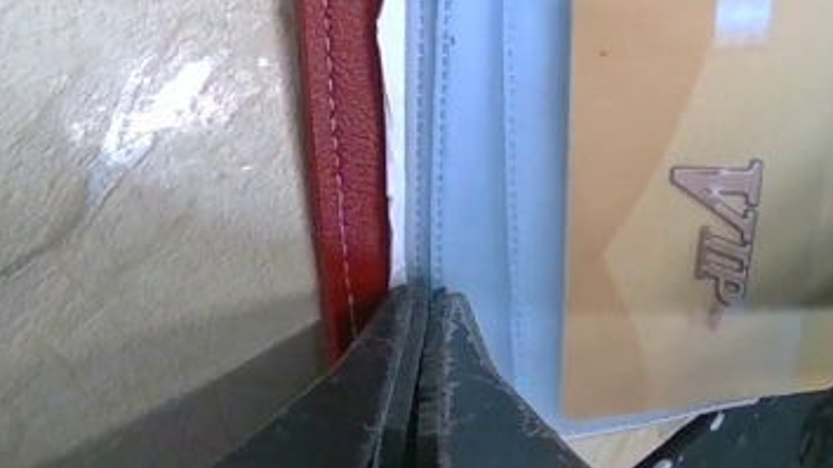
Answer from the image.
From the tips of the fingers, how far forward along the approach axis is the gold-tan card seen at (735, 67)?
About 0.022m along the axis.
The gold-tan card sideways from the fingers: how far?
0.047m right or so.
